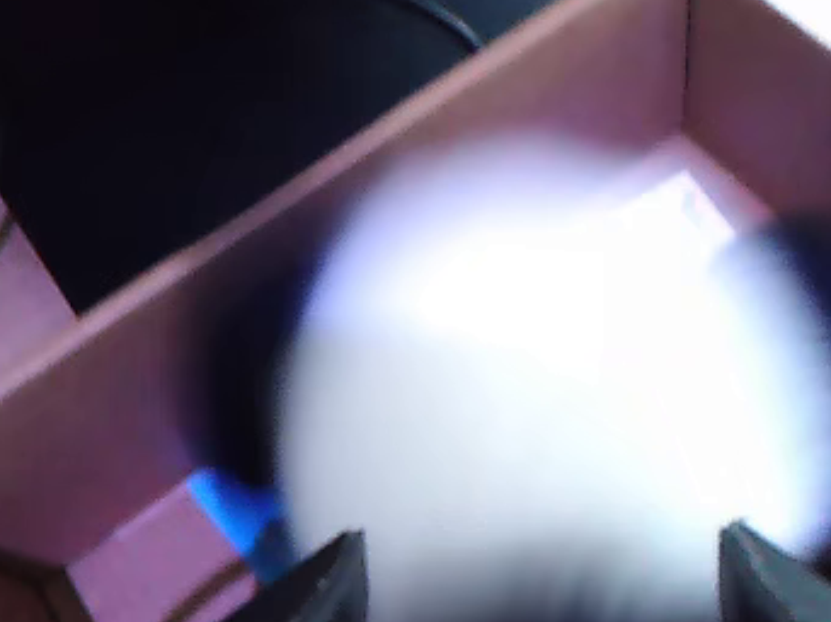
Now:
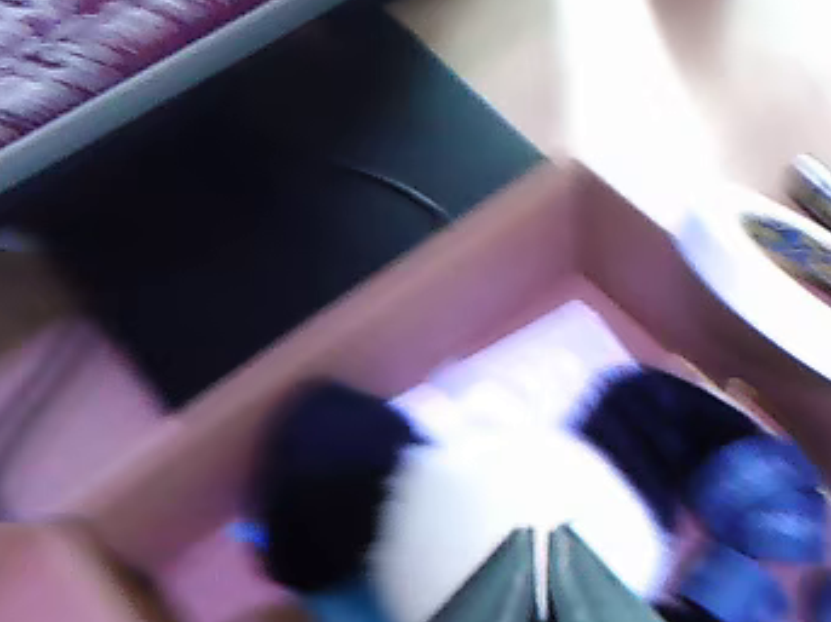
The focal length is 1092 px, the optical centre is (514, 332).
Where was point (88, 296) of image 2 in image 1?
[3, 167]
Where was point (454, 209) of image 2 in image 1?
[501, 44]
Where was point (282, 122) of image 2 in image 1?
out of view
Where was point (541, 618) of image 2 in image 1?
on the gripper
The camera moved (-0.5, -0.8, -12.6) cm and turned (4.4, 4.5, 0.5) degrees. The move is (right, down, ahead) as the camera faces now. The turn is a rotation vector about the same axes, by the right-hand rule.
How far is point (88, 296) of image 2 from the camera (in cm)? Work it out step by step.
Same point in image 1: (3, 167)
Lens distortion: small
Corrected for the turn = (3, 167) rotated by (-4.4, -4.5, -0.5) degrees = (-102, 252)
Shift in x = -102 - 88 = -190 px
Pixels from centre = -102 - 514 = -616 px
Depth = (focal length * move right - pixels from centre * move ahead) / shift = (1092 * (-0.5) - (-616) * (-12.6)) / (-190) = (-546 - 7761.6) / (-190) = -8307.6 / (-190) = 43.7 cm
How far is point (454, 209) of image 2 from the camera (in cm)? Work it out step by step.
Same point in image 1: (501, 44)
Lens distortion: small
Corrected for the turn = (501, 44) rotated by (-4.4, -4.5, -0.5) degrees = (414, 132)
Shift in y = 132 - 209 = -77 px
Pixels from centre = 132 - 332 = -200 px
Depth = (focal length * move down - pixels from centre * move ahead) / shift = (1092 * (-0.8) - (-200) * (-12.6)) / (-77) = (-873.6 - 2520) / (-77) = -3393.6 / (-77) = 44.1 cm
